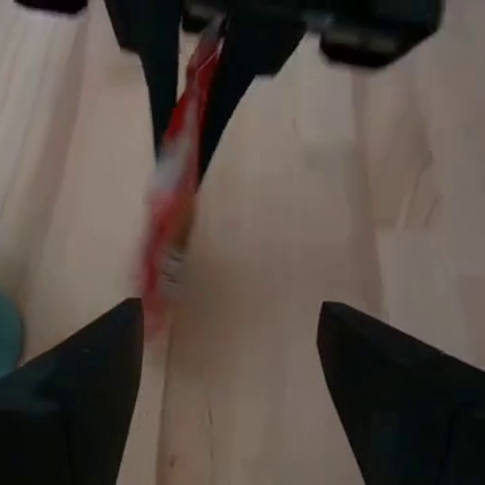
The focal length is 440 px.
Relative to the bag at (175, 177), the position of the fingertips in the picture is lower.
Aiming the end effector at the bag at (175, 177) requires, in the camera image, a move up.
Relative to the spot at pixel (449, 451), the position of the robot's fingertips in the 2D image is higher.
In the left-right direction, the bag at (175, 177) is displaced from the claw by 1.9cm left.
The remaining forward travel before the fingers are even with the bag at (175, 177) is 6.5cm.
